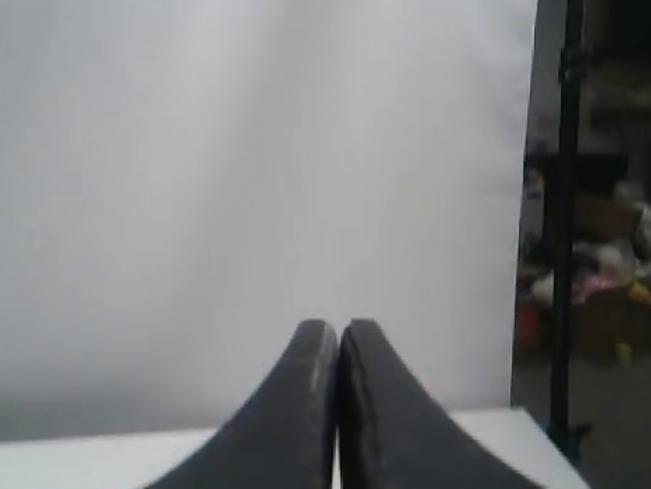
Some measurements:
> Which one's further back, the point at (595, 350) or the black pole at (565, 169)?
the point at (595, 350)
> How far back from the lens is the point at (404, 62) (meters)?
0.70 m
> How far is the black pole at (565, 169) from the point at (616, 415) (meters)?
2.23 m
